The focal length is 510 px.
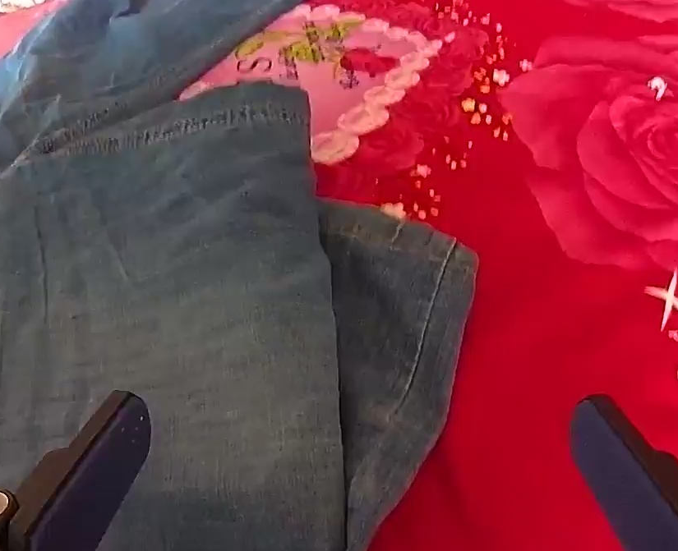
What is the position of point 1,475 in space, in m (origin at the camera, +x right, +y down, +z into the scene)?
(-0.148, 0.089, 0.173)

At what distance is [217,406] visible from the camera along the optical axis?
0.572ft

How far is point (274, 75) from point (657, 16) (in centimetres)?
36.0

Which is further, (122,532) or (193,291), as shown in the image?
(193,291)

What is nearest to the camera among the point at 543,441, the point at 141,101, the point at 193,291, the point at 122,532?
the point at 122,532

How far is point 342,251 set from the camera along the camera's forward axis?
0.721 ft

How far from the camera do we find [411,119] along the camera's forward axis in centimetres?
29.1

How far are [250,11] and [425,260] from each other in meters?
0.309

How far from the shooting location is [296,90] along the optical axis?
24.8 cm

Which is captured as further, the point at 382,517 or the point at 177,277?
the point at 177,277

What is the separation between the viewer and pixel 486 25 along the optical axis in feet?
1.176

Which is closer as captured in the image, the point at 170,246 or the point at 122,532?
the point at 122,532

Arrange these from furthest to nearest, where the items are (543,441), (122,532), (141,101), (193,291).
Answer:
1. (141,101)
2. (193,291)
3. (543,441)
4. (122,532)

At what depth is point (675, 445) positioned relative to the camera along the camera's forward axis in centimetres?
16.5

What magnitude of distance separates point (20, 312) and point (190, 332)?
10.4cm

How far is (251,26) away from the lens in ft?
1.244

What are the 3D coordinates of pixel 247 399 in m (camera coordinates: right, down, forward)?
(-0.032, 0.044, 0.173)

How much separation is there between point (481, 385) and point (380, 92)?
0.663 feet

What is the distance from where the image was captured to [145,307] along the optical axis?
20.6 cm

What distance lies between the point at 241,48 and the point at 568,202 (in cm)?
27.2

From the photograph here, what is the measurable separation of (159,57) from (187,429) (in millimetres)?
305

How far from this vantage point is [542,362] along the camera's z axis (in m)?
0.196

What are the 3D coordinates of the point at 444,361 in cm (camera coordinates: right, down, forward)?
(4.0, 3.3, 19.1)
